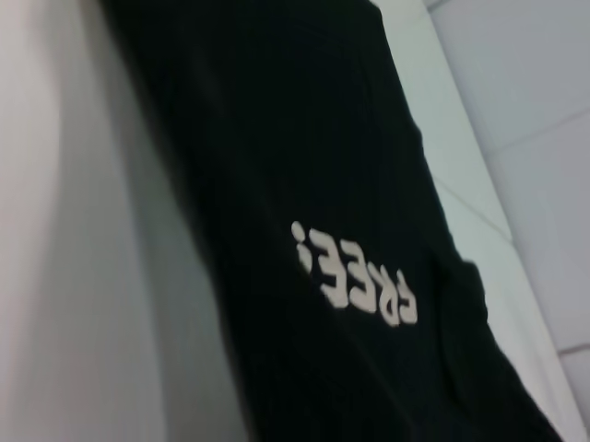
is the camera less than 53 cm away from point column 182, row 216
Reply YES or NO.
YES
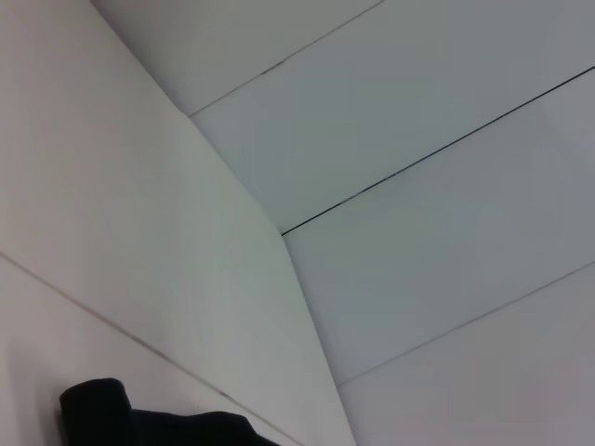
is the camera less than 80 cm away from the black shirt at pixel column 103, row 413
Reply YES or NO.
YES
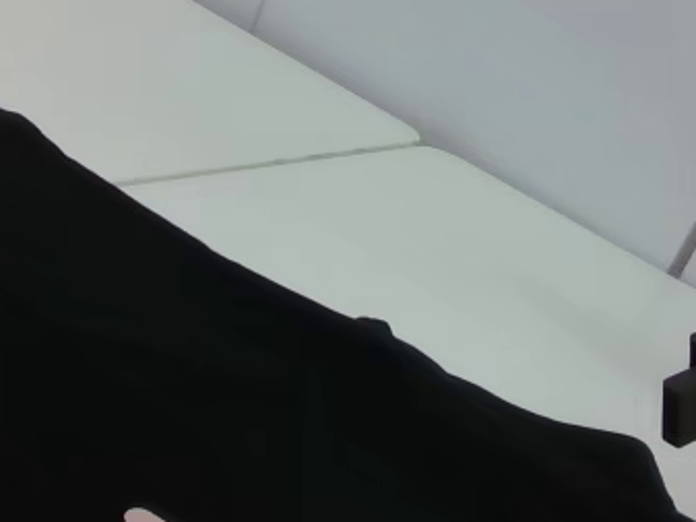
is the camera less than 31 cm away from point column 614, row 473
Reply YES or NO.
NO
